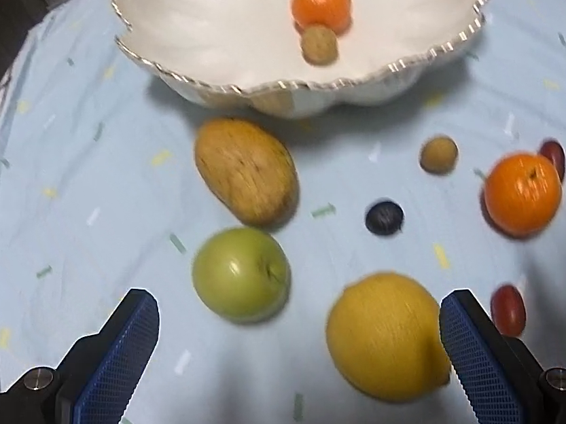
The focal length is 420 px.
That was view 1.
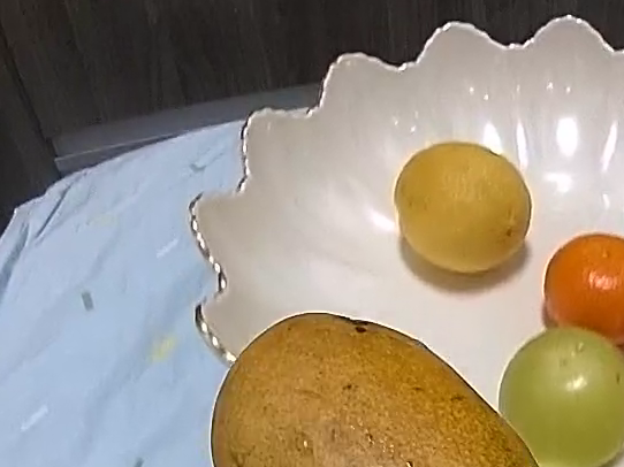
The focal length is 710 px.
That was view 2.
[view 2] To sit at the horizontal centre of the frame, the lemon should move left.
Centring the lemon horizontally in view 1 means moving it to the left.
